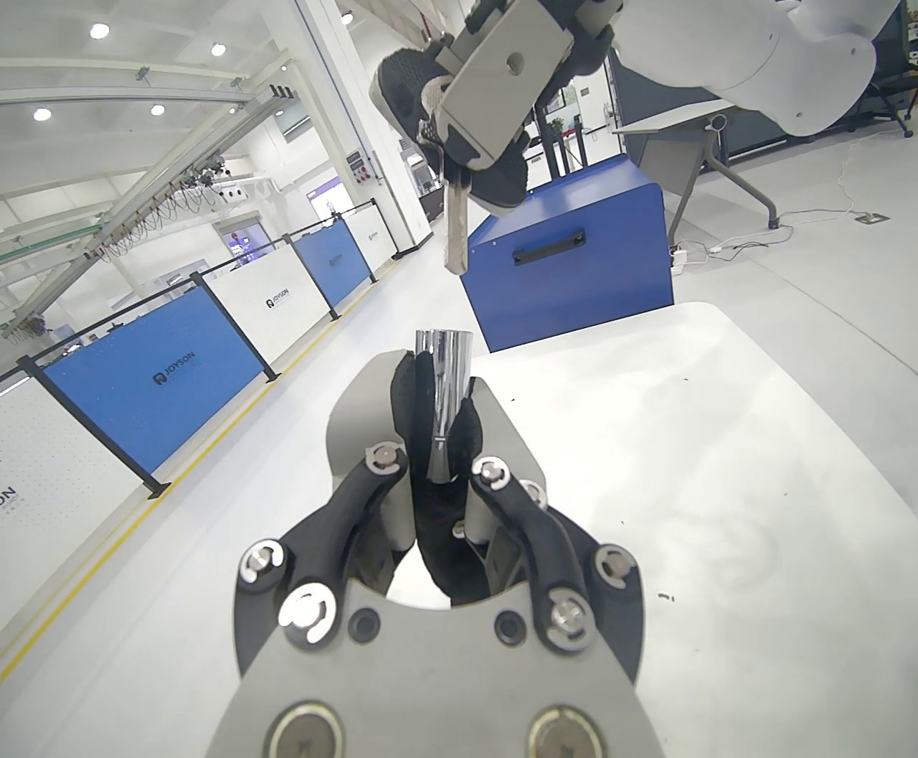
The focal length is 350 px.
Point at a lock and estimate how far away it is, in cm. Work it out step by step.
Location: (444, 381)
Endpoints: (433, 483), (444, 329)
Apparent size = √((444 − 433)² + (483 − 329)²) = 154 px
True size ≈ 4.9 cm
Depth = focal length × true size ÷ apparent size = 350 × 4.9 ÷ 154 = 11.1 cm
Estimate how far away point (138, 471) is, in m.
2.384
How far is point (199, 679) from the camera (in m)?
1.076
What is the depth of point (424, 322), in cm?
302.5
